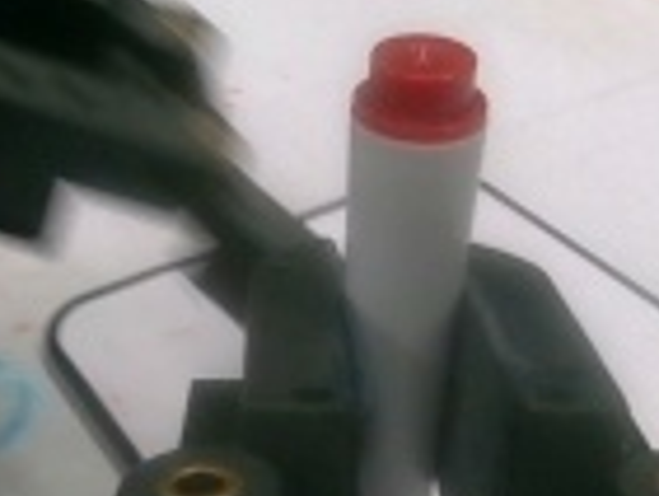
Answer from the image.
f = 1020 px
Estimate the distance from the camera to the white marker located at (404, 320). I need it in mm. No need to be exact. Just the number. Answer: 93
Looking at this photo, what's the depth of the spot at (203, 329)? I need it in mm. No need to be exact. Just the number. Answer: 288
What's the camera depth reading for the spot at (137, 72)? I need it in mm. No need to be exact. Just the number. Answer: 179
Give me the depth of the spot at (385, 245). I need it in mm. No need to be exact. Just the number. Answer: 89
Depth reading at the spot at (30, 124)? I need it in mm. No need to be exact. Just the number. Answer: 162
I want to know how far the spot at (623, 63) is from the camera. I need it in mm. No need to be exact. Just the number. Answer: 445
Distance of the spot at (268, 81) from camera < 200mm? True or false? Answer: false
